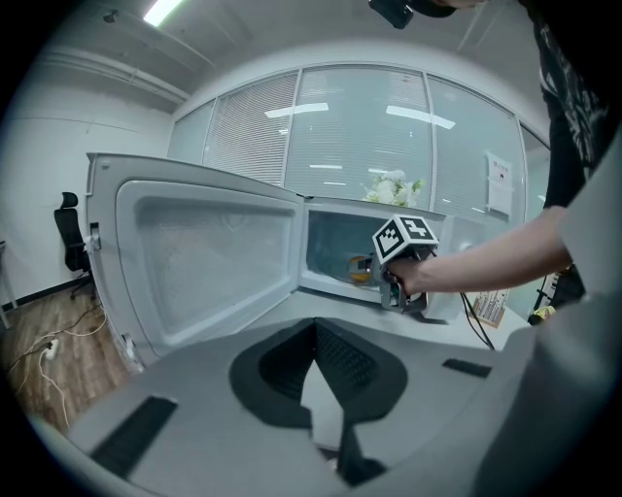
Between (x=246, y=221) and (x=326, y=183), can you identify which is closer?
(x=246, y=221)

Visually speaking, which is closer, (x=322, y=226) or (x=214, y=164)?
(x=322, y=226)

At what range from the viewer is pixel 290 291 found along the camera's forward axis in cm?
35.6

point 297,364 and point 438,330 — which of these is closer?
point 297,364

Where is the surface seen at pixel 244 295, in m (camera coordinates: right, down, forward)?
(-0.116, 0.082, 0.230)

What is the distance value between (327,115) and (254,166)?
719 millimetres

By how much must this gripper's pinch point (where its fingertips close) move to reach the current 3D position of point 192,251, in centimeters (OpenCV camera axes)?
(-14.5, -4.9, 3.1)

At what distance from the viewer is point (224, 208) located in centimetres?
17.0

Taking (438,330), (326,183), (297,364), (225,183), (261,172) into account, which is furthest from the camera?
(261,172)

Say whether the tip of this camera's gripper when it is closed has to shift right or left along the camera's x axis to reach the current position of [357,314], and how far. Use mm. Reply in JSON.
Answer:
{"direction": "right", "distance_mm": 96}

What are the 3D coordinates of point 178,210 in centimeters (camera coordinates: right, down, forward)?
(-13.7, -3.9, 11.6)

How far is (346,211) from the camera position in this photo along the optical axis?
1.072 feet

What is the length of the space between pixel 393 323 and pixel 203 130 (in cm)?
233.6

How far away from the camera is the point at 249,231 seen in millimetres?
218

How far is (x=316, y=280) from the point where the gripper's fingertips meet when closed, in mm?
271

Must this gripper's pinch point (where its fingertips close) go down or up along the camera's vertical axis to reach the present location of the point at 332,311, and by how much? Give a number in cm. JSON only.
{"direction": "down", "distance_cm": 9.4}

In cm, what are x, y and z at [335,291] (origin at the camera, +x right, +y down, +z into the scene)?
(6.0, 11.3, 36.6)

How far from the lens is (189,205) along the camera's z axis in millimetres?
126

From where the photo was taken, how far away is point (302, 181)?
40.47 inches

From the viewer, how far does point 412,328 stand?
264 millimetres

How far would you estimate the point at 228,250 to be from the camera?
19.0 cm

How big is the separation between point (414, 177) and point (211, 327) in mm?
1211

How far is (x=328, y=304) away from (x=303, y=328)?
11.01 inches

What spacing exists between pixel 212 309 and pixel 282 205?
209 millimetres

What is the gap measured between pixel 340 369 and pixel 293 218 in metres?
0.282

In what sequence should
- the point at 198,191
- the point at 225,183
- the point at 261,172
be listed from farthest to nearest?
the point at 261,172 > the point at 225,183 > the point at 198,191

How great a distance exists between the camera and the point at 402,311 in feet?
0.724
